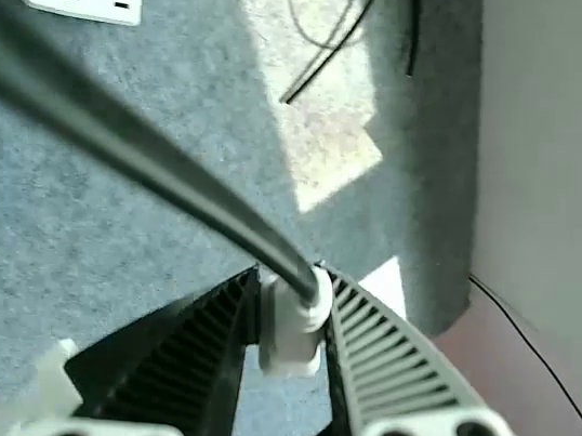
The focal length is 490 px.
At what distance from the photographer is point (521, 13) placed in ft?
1.597

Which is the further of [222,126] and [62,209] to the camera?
[222,126]

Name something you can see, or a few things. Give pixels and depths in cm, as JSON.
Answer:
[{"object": "carpet", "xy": [169, 225], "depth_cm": 38.9}]

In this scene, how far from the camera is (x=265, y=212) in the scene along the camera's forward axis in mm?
465

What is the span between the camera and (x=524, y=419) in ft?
2.452

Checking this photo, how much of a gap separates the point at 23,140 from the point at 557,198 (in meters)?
0.526

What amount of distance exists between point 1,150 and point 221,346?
23.7 cm

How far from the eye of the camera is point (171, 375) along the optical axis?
92 mm

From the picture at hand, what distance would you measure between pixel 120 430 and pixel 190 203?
0.037 metres

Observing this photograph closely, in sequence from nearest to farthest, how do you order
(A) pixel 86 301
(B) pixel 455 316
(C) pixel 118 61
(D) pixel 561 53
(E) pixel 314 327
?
(E) pixel 314 327, (C) pixel 118 61, (A) pixel 86 301, (D) pixel 561 53, (B) pixel 455 316

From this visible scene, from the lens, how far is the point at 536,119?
527 millimetres

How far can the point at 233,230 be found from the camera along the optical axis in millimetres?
74

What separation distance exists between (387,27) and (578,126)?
0.219 meters

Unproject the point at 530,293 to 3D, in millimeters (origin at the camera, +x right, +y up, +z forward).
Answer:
(311, -98, 632)

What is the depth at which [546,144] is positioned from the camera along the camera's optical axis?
1.737ft

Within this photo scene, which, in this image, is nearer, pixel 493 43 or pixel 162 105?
pixel 162 105

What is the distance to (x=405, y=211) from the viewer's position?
0.652 meters

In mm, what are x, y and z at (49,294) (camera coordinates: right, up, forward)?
(-165, -52, 337)
